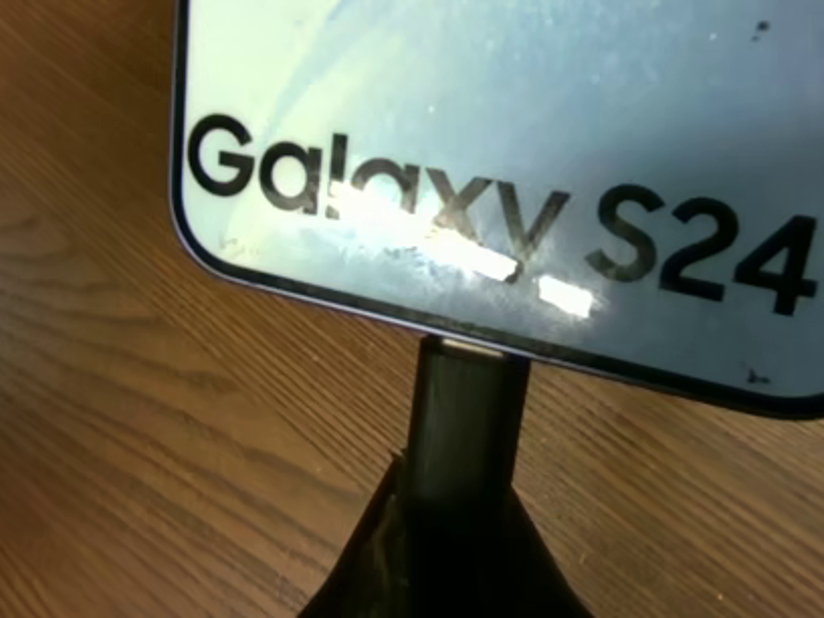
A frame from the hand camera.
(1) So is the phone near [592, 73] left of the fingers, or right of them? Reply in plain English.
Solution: That's right.
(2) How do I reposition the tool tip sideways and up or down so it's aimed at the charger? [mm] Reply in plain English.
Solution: Move 1 millimetre to the right and 27 millimetres up.
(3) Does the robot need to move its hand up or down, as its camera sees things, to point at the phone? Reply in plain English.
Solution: It's up.
